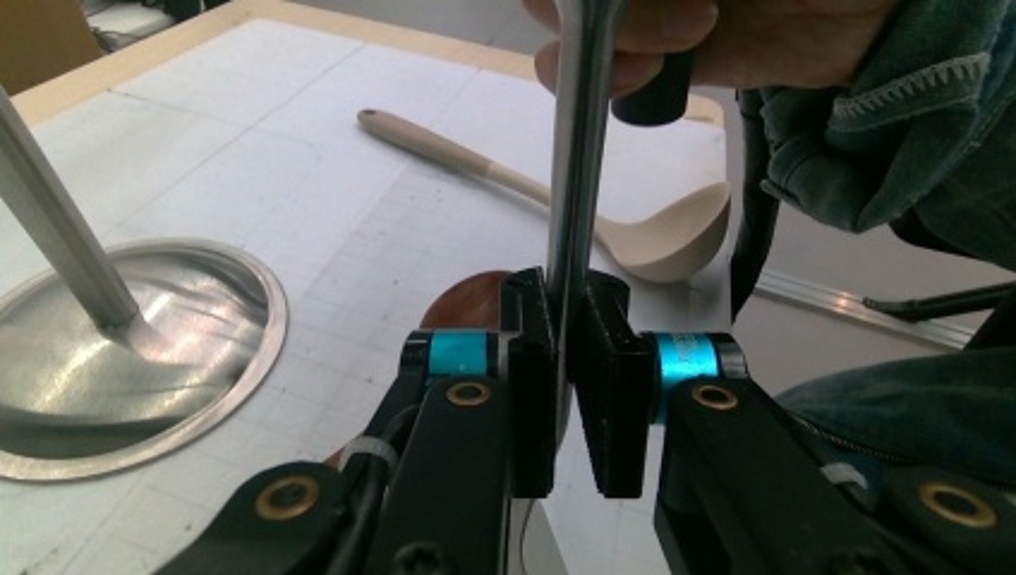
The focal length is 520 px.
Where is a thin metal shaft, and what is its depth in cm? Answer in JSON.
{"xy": [32, 192], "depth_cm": 19.1}
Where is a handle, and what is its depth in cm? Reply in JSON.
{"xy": [655, 106], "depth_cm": 16.8}
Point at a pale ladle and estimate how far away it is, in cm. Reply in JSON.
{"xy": [664, 245], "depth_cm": 31.6}
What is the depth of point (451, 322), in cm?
27.6
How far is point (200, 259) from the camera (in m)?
0.30
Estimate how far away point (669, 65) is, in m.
0.16
